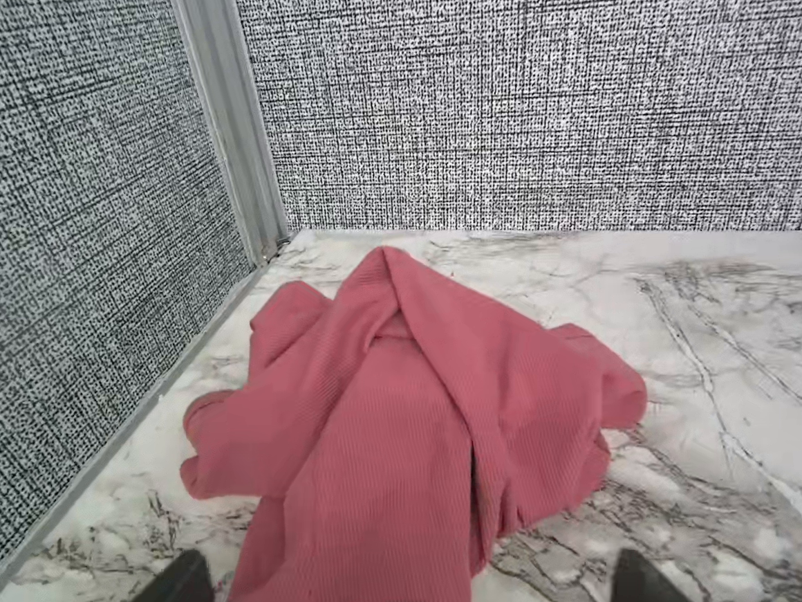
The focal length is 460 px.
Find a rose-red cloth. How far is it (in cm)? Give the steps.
Location: (415, 419)
Opposite edges: (250, 359), (489, 555)
Size in the image = sqrt((489 - 250)^2 + (555 - 359)^2) = 309 px
True size ≈ 14.6 cm
Distance from the camera = focal length * true size / size in the image = 460 * 14.6 / 309 = 21.7 cm
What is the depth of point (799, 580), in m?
0.191
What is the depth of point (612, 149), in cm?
44.8
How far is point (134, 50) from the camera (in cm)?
38.5
